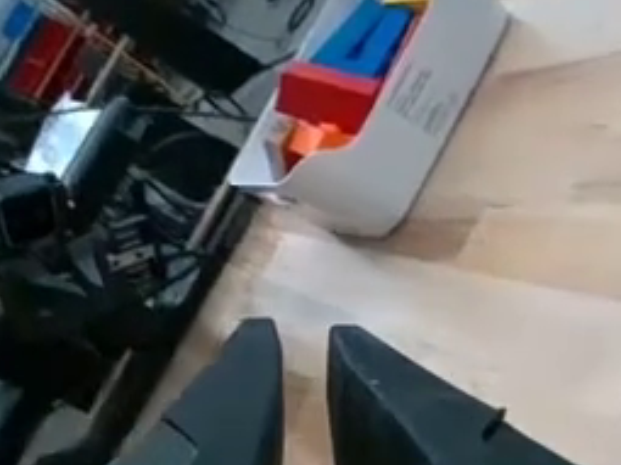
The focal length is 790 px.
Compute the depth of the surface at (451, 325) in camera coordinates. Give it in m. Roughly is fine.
0.41 m
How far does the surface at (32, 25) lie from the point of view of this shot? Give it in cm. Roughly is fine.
472 cm
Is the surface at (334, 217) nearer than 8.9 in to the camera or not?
nope
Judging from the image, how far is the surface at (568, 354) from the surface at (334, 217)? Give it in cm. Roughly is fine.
23 cm
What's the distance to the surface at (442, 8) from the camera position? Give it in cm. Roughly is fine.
51 cm
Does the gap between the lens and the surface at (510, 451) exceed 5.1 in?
nope
